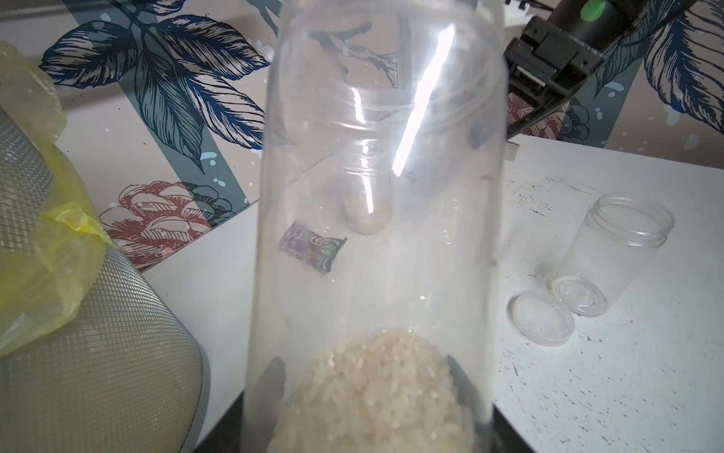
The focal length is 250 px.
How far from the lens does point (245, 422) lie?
0.217 ft

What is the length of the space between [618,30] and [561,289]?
0.803ft

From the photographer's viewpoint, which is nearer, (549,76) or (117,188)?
(549,76)

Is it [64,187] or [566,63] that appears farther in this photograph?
[566,63]

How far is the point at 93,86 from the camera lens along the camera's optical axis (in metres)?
0.356

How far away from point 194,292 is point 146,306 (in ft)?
0.503

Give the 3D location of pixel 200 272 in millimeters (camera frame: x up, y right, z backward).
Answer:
(-77, -256, -408)

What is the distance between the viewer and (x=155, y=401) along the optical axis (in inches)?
8.37

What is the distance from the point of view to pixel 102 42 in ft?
1.141

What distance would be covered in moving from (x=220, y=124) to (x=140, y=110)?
11.8 cm

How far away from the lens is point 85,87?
35.0 centimetres

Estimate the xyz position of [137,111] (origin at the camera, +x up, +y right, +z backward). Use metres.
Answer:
(0.161, -0.348, -0.396)

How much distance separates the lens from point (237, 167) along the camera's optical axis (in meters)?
0.530

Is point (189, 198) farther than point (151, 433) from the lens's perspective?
Yes

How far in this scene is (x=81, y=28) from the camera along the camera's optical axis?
332 millimetres

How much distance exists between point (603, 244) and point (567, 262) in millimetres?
58

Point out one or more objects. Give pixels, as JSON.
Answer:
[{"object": "moldy rice", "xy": [376, 392]}]

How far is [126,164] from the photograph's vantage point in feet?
1.332
